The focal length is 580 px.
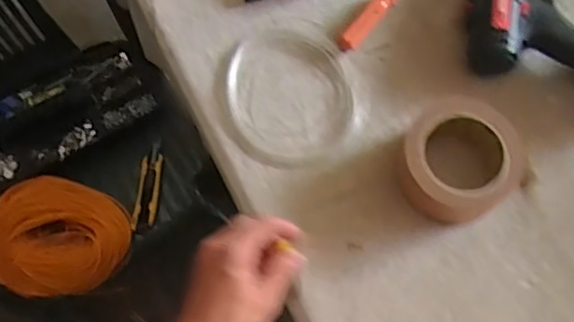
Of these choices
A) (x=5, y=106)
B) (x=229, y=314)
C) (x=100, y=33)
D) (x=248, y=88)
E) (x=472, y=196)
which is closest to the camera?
(x=229, y=314)

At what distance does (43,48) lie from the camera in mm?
1030

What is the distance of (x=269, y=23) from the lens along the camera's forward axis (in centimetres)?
63.9

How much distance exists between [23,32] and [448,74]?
72.7cm

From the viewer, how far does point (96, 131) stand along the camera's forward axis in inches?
38.92

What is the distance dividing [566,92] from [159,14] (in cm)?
44.7

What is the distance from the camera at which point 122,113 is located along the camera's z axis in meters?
1.002

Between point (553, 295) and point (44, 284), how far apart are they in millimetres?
673

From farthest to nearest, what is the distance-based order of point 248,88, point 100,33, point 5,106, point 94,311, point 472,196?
point 100,33 → point 94,311 → point 5,106 → point 248,88 → point 472,196

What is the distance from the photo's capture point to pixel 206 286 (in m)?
0.441

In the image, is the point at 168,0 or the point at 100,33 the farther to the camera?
the point at 100,33

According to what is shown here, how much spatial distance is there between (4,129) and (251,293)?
2.320 ft

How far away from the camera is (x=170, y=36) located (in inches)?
24.98

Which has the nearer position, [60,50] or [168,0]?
[168,0]

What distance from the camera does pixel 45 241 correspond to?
0.862 meters

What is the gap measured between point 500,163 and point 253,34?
289 mm

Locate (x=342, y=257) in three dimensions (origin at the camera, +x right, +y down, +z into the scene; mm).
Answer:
(53, 91, 548)

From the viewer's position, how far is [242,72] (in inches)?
24.30

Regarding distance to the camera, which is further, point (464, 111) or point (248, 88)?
point (248, 88)

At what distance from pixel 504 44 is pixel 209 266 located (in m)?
0.376

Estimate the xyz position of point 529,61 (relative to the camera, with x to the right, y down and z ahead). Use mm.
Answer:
(264, -108, 633)

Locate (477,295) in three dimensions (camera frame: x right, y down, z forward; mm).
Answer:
(177, 126, 542)

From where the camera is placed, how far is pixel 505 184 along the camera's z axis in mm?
535
